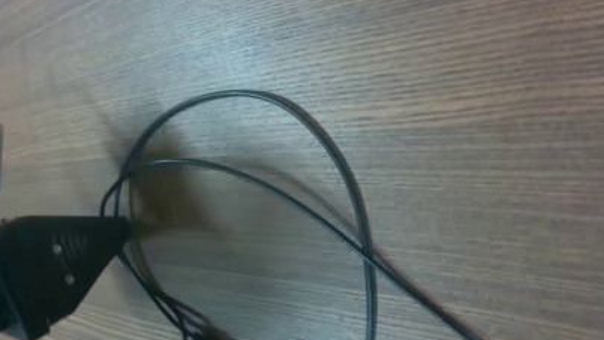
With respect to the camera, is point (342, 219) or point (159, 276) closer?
point (342, 219)

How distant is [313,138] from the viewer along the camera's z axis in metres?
0.26

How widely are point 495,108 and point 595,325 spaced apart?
0.10 metres

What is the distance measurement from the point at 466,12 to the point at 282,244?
0.15 metres

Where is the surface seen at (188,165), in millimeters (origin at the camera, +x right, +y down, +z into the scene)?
(-73, -3, 307)

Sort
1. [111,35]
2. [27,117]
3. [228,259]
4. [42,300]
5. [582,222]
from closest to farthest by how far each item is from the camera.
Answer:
1. [582,222]
2. [42,300]
3. [228,259]
4. [111,35]
5. [27,117]

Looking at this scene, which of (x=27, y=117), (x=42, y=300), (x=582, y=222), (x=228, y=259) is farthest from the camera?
(x=27, y=117)

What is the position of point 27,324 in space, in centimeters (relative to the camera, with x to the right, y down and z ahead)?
(-14.7, 8.3, 24.1)

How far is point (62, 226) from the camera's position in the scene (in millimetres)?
279

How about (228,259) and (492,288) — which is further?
(228,259)

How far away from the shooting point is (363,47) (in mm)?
241

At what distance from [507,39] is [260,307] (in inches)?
7.57

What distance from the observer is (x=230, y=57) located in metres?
0.28

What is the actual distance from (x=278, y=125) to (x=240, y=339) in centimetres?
14.0

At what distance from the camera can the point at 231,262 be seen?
299mm

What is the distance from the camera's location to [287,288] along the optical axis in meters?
0.28

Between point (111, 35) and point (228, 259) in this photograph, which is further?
point (111, 35)

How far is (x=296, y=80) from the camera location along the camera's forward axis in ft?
0.86

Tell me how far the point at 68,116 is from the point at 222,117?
155mm

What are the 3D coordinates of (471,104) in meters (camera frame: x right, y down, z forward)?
(0.072, -0.028, 0.220)

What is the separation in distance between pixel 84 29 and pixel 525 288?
319 mm

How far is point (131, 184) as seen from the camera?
33.6cm

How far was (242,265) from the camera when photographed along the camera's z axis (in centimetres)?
29.5
